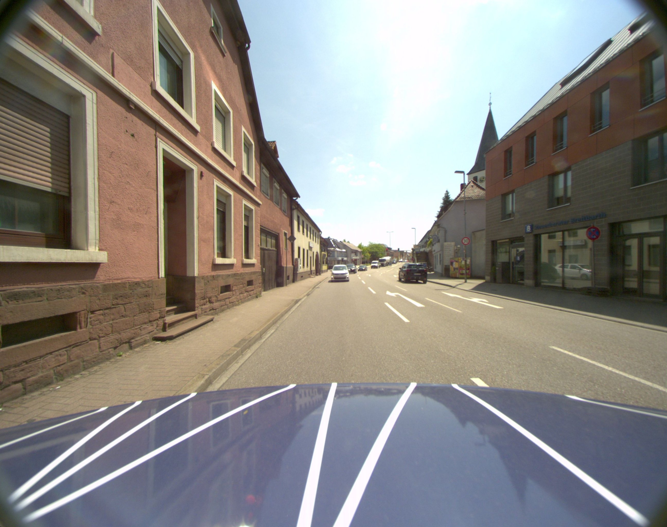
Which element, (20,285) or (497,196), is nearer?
(20,285)

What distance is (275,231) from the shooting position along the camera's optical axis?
13.5 m

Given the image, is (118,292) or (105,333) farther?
(118,292)

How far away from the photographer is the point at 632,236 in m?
8.95

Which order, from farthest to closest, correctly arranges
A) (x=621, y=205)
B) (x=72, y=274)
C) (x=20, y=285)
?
1. (x=621, y=205)
2. (x=72, y=274)
3. (x=20, y=285)

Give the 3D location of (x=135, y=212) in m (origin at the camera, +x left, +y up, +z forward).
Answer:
(3.31, 0.89, 3.88)

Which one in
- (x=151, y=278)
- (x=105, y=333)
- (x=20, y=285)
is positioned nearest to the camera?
(x=20, y=285)

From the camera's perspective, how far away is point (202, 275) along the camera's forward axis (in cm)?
586

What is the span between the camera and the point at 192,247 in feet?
17.9

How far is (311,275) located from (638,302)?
71.7ft

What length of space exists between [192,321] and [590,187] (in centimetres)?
1594

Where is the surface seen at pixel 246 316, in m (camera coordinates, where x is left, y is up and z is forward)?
(2.63, -1.50, 6.97)

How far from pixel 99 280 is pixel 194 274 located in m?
2.18

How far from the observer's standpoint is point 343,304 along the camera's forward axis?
9569 millimetres

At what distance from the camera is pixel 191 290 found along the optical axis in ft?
17.7

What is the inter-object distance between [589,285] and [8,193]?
1719 cm

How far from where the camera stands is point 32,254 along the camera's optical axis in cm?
273

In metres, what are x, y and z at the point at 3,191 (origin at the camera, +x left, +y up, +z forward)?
(3.52, 0.79, 2.49)

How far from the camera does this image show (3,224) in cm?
253

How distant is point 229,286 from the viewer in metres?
7.17

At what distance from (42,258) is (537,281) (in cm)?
1828

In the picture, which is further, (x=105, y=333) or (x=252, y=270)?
(x=252, y=270)

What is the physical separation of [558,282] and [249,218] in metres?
15.7
